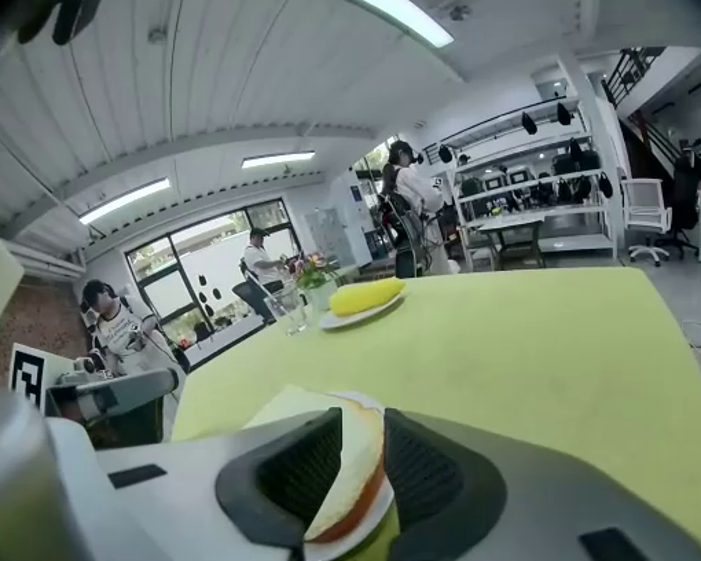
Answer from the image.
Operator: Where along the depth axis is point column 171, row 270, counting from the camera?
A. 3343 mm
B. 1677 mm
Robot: A. 3343 mm
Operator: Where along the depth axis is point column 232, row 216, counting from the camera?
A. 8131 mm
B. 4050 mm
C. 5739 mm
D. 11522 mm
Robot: B. 4050 mm
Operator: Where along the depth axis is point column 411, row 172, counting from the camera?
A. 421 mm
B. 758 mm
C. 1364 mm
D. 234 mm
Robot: C. 1364 mm
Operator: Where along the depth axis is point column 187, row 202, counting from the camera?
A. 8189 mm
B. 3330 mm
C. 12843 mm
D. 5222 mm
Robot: B. 3330 mm
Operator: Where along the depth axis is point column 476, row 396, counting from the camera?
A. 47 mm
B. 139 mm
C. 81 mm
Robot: B. 139 mm
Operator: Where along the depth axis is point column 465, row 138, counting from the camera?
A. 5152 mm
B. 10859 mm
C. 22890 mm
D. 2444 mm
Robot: D. 2444 mm
